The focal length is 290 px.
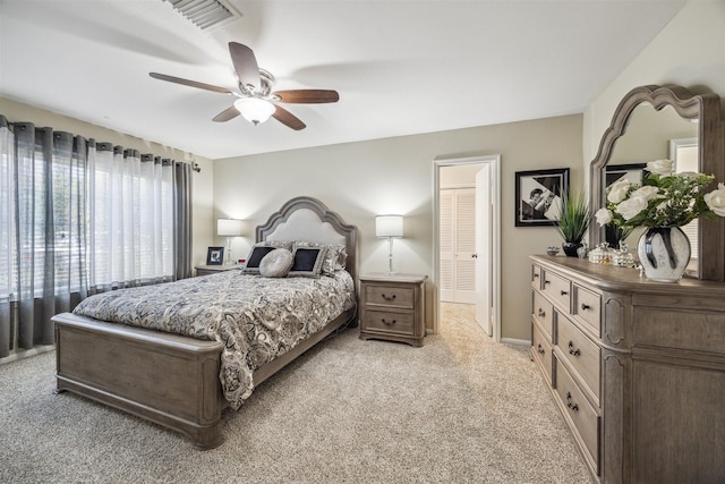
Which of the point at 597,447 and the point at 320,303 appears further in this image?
the point at 320,303

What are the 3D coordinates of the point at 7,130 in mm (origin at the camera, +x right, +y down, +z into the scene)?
(-3232, -1010, 2650)

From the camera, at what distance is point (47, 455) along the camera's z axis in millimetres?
1593

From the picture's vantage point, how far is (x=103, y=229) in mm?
3377

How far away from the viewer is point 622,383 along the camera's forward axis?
1.28 metres

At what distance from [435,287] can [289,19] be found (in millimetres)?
2928

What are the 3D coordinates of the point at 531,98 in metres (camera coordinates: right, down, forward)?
(1.55, -1.31, 2.66)

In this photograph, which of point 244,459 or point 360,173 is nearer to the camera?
point 244,459

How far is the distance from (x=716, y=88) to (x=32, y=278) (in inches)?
205

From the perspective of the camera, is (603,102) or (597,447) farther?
(603,102)

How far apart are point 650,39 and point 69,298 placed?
5401mm

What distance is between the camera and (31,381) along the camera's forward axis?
2.37 meters

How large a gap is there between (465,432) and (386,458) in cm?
53

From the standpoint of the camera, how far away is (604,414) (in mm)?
1332

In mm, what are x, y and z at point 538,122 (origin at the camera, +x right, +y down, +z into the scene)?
(1888, -1275, 3121)

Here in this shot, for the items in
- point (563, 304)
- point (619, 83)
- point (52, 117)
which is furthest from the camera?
point (52, 117)

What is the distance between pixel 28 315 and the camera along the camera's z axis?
9.13 ft

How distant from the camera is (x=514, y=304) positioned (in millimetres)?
3236

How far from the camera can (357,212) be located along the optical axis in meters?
3.91

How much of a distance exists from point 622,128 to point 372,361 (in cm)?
276

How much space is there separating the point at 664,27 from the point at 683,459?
230 cm

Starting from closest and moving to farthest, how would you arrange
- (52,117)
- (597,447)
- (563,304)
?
(597,447), (563,304), (52,117)

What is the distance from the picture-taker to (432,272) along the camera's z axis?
358 centimetres
